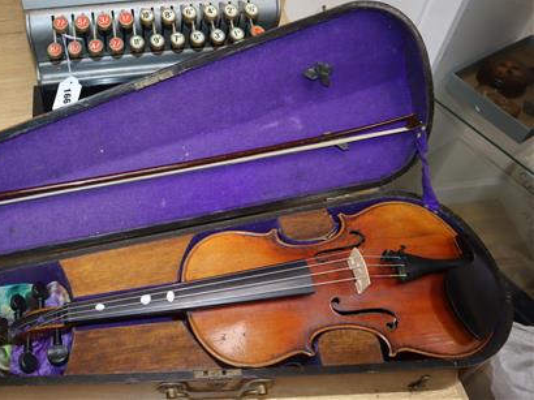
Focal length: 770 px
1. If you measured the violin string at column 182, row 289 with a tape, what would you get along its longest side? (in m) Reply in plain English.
The length of the violin string at column 182, row 289 is about 0.423 m.
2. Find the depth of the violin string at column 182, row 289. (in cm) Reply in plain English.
Relative to the camera, the violin string at column 182, row 289 sits at a depth of 85.0 cm.
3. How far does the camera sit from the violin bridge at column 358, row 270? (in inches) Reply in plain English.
Relative to the camera, the violin bridge at column 358, row 270 sits at a depth of 34.1 in.
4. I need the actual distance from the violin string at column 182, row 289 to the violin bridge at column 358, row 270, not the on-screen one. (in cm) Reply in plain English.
The real-world distance between the violin string at column 182, row 289 and the violin bridge at column 358, row 270 is approximately 19.9 cm.
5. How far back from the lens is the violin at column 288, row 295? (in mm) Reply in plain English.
The estimated depth of the violin at column 288, row 295 from the camera is 854 mm.
